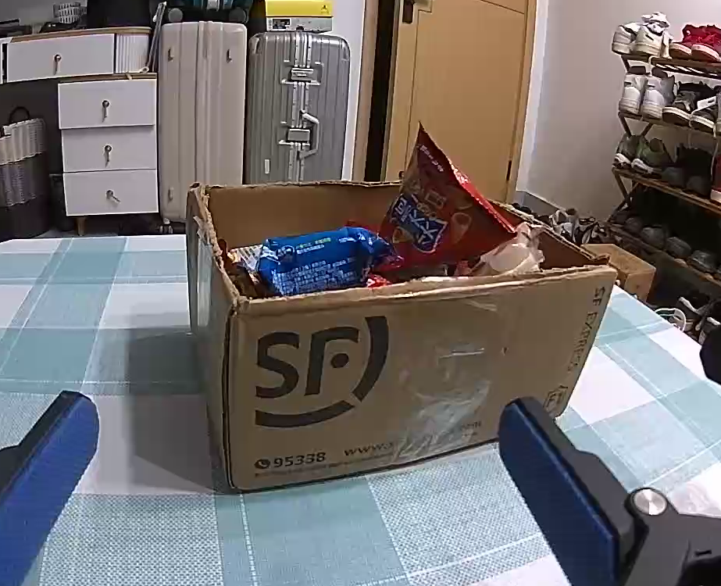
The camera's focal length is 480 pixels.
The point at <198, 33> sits 195.6 cm from the camera.
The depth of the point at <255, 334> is 22.7 cm.
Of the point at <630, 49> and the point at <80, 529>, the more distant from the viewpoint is the point at <630, 49>.
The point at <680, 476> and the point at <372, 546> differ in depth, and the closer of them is the point at <372, 546>.
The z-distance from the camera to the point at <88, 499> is 25.4 cm.
